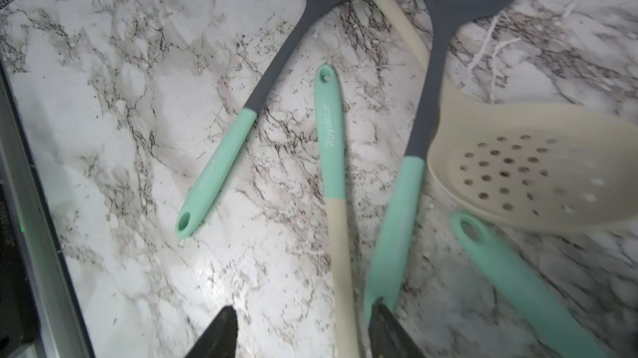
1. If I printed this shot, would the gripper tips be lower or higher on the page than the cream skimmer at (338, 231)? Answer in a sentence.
In the shot, the gripper tips appear lower than the cream skimmer at (338, 231).
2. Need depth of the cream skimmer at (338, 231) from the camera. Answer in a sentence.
The cream skimmer at (338, 231) sits about 18.4 cm away.
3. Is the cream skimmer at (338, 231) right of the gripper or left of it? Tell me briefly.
Should be right.
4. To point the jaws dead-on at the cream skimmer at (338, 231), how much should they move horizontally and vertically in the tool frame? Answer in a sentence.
The sideways and vertical offset from the gripper's axis to the cream skimmer at (338, 231) is 2.3 cm right and 2.8 cm down.
